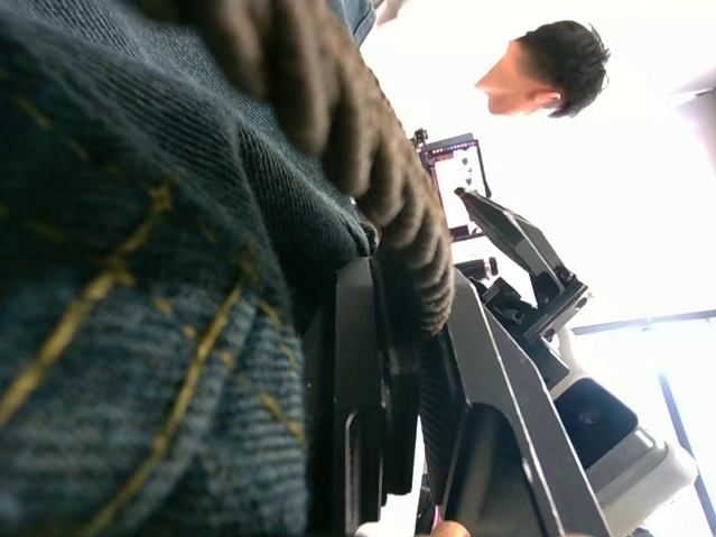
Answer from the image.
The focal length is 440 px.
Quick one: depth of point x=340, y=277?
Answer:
I'd estimate 3.2 in.
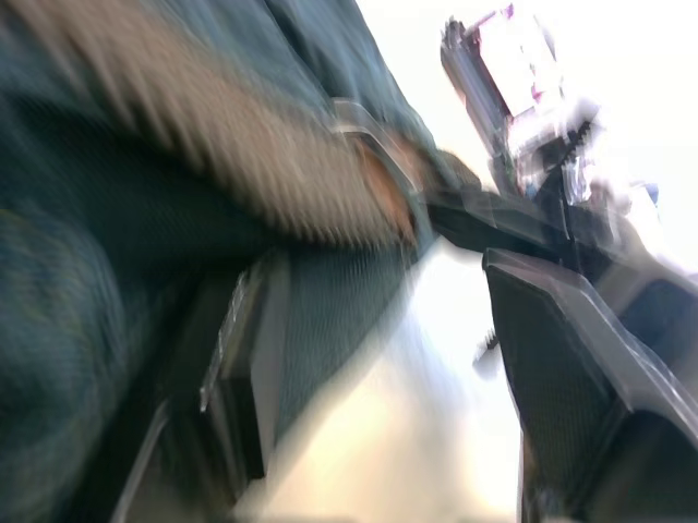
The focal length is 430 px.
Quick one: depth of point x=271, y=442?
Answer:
I'd estimate 2.6 in.
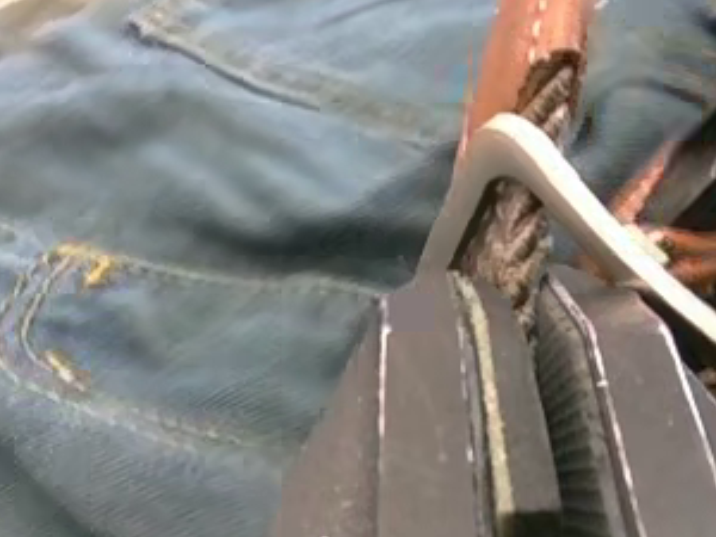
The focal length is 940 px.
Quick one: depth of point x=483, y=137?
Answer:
I'd estimate 3.9 in.
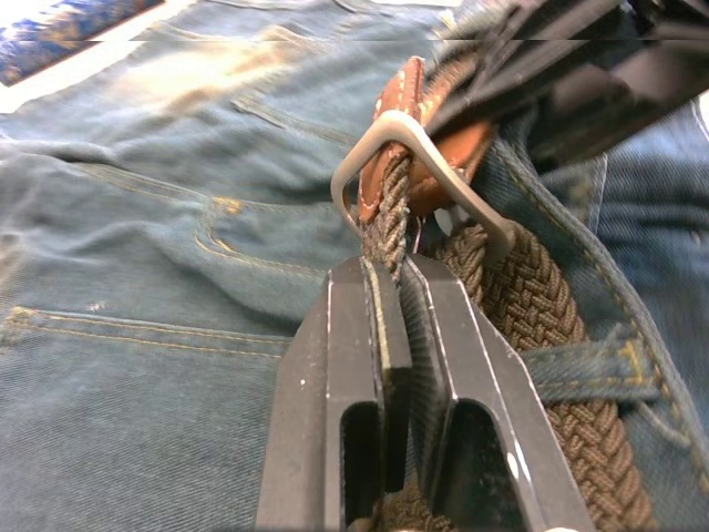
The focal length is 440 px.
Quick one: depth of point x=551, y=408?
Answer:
I'd estimate 3.8 in.
